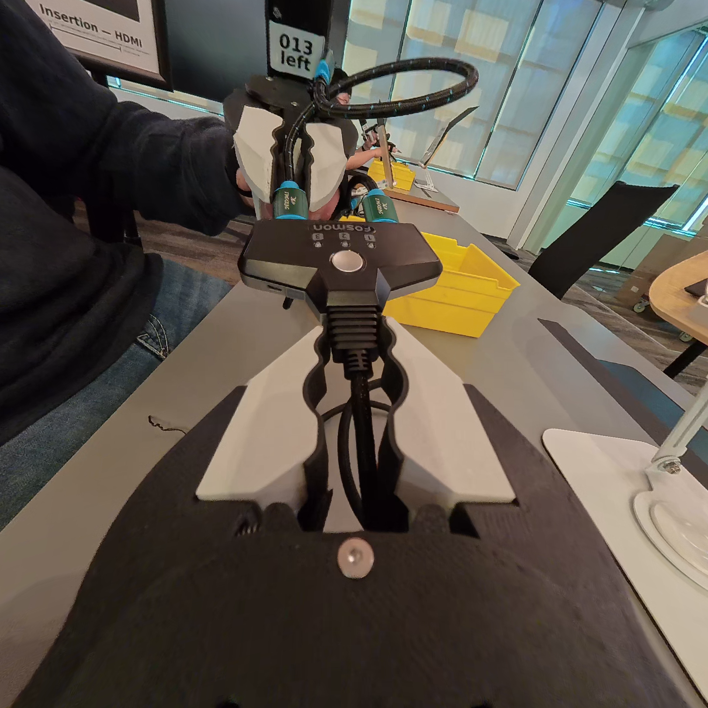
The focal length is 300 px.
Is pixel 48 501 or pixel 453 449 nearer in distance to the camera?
pixel 453 449

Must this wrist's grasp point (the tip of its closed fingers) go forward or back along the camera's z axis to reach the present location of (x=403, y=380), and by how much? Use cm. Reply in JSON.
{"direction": "back", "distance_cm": 5.6}

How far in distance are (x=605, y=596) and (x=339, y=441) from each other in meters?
0.208

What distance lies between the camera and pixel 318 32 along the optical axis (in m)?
0.213

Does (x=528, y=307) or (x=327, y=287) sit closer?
(x=327, y=287)

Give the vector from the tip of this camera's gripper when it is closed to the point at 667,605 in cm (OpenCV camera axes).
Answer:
(21.9, 19.1, 5.5)

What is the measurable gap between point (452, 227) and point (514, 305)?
2.736ft

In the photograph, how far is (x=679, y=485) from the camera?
11.94 inches

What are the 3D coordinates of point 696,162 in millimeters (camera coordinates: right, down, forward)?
(4911, -2753, 4260)

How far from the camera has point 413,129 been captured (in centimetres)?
424.7

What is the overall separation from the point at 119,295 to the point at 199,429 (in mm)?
320

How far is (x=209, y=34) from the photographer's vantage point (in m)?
2.553

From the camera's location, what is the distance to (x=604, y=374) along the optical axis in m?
0.479

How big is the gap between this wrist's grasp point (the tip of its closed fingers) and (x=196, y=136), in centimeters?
32.3

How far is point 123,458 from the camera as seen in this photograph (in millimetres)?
214

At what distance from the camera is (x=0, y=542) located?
164 millimetres

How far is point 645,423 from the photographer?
392 mm

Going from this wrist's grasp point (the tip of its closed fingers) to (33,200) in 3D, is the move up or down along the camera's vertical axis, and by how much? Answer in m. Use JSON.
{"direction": "up", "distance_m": 0.119}

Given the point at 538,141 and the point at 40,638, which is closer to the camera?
the point at 40,638

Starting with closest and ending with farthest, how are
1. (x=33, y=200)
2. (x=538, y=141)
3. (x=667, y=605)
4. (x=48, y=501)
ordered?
1. (x=48, y=501)
2. (x=667, y=605)
3. (x=33, y=200)
4. (x=538, y=141)

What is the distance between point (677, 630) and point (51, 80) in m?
0.664

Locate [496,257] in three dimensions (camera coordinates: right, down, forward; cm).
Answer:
(50.0, -33.8, 104.3)

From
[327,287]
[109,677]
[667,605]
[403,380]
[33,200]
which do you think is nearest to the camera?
[109,677]

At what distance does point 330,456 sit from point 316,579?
0.212 metres

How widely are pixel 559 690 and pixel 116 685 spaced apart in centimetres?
5.6

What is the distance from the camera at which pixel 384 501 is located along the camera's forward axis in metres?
0.099

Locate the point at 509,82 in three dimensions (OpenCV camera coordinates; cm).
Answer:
(206.8, -360.0, 394.2)
